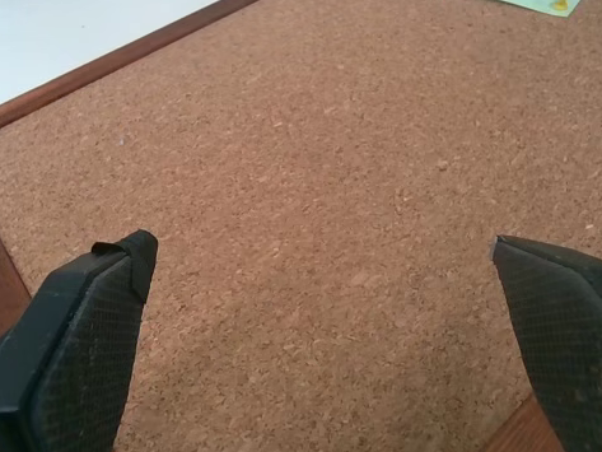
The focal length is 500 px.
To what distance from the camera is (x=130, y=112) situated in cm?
25.4

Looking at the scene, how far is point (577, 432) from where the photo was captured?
0.078 m

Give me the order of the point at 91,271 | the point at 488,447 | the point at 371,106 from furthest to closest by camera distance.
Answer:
the point at 371,106 → the point at 488,447 → the point at 91,271

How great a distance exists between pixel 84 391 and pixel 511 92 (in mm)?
225

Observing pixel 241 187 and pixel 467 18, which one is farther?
pixel 467 18

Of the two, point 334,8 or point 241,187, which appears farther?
point 334,8

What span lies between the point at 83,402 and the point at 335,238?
0.423 ft

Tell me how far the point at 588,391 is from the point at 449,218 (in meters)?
0.119

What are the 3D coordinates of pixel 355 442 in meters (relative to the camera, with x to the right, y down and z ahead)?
(0.015, 0.061, 0.142)

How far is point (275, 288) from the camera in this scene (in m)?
0.177

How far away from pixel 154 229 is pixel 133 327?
11.4cm

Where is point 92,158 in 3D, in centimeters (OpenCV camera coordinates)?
(-10.0, -3.2, 23.4)

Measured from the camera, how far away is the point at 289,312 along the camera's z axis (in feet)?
0.559

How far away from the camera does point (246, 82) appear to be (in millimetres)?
260

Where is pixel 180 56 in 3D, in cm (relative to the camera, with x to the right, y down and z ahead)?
(-7.0, -9.9, 28.4)

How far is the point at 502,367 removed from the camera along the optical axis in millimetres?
152

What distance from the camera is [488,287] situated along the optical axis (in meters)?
0.169

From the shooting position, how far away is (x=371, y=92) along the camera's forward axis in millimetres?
243

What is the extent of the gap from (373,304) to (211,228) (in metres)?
0.071

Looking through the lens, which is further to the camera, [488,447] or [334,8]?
[334,8]

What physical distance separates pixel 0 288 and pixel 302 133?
0.141 meters

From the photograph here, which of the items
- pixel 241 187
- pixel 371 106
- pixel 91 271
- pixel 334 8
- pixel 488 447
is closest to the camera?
pixel 91 271

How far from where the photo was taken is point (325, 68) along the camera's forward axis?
0.260 meters
